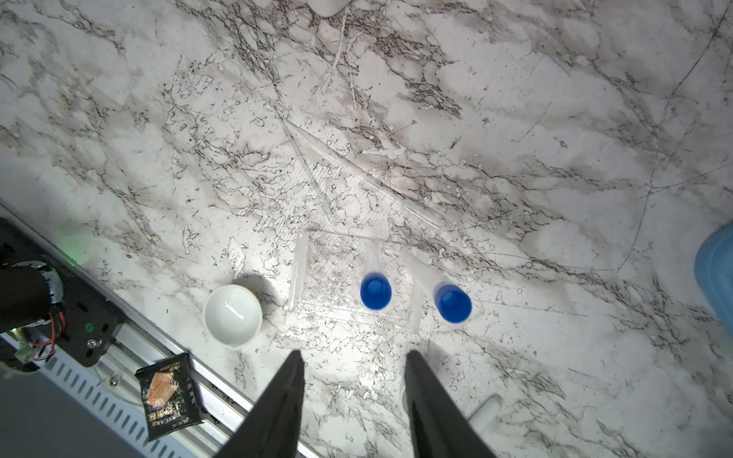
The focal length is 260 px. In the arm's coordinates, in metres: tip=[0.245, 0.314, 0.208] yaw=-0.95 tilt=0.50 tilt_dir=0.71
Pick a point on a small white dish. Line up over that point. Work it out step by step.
Small white dish: pixel (233, 310)
Going straight down, the gripper lands at: (361, 272)
Offset right in the picture ≈ -0.143 m
Offset up in the picture ≈ -0.040 m
Picture right, in the arm's axes = (cos(yaw), sin(yaw)) = (cos(-0.95), sin(-0.95)) = (0.582, -0.813)
Picture up, in the arm's axes = (-sin(yaw), cos(yaw)) = (0.813, 0.582)
Move = offset right · picture right + offset up · picture up = -0.143 · (0.582, -0.813) + (-0.040) · (0.813, 0.582) = (-0.116, 0.093) m
Target = tip + move = (0.245, 0.314) + (-0.116, 0.093) = (0.129, 0.407) m
Length of the move = √((-0.116)² + 0.093²) = 0.149 m
Already lined up (within 0.02 m)? 0.149 ≥ 0.02, so no
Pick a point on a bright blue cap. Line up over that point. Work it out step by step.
Bright blue cap: pixel (375, 285)
Going straight down, the gripper lands at: (361, 272)
Offset right in the picture ≈ 0.010 m
Offset up in the picture ≈ 0.021 m (measured in the arm's xy plane; from this camera angle, the point appears below the landing spot)
Picture right, in the arm's axes = (cos(yaw), sin(yaw)) = (cos(-0.95), sin(-0.95)) = (0.582, -0.813)
Picture up, in the arm's axes = (-sin(yaw), cos(yaw)) = (0.813, 0.582)
Move = offset right · picture right + offset up · picture up = 0.010 · (0.582, -0.813) + 0.021 · (0.813, 0.582) = (0.023, 0.004) m
Target = tip + move = (0.245, 0.314) + (0.023, 0.004) = (0.268, 0.318) m
Length of the move = √(0.023² + 0.004²) = 0.023 m
Already lined up (within 0.02 m)? 0.023 ≥ 0.02, so no
